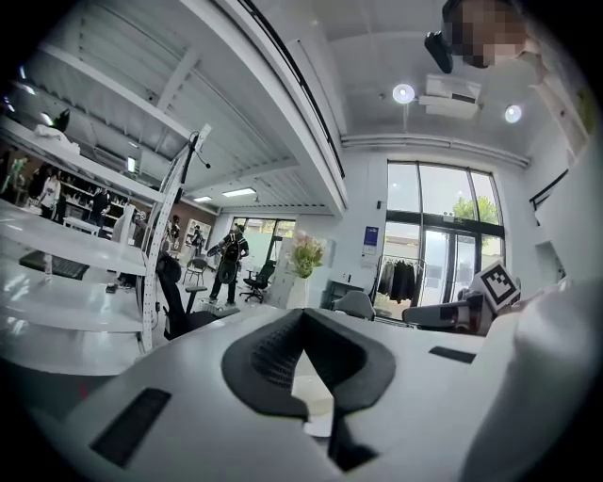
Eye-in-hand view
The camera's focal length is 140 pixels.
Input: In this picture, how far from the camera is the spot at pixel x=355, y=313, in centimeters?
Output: 147.2 cm or so.
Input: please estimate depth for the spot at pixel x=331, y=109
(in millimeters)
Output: Approximately 2912 mm.
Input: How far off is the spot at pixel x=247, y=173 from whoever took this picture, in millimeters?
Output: Its depth is about 2673 mm.
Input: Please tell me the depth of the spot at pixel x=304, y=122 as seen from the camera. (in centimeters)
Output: The camera is 148.2 cm from the spot at pixel x=304, y=122.
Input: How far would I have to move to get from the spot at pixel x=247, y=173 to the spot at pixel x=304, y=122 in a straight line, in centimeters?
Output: About 166.1 cm apart.
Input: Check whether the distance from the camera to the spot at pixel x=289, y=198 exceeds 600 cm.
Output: No.
